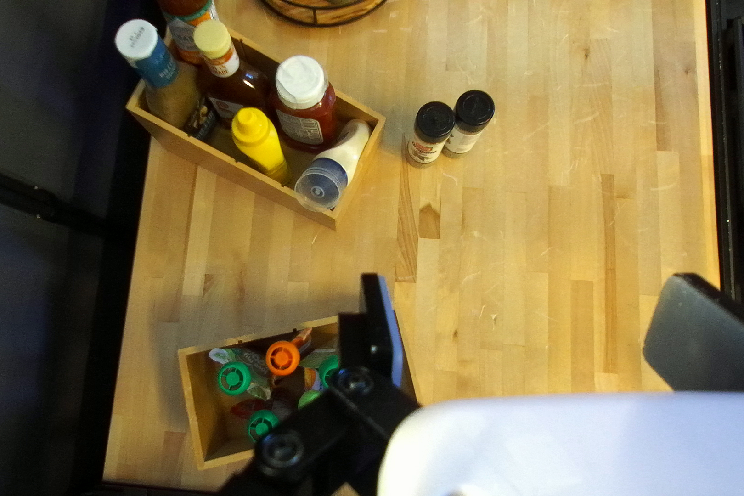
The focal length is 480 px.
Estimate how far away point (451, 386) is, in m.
0.607
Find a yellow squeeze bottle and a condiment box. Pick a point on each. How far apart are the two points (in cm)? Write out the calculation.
Yellow squeeze bottle: pixel (256, 138), depth ≈ 52.3 cm
Condiment box: pixel (216, 155), depth ≈ 57.2 cm
Gap in the image plane ≈ 5.4 cm
Depth gap = 57.2 − 52.3 = 4.9 cm
Total distance = √(gap in the image plane² + depth gap²) = √(5.4² + 4.9²) = 7.3 cm
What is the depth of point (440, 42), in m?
0.685
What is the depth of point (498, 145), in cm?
65.6
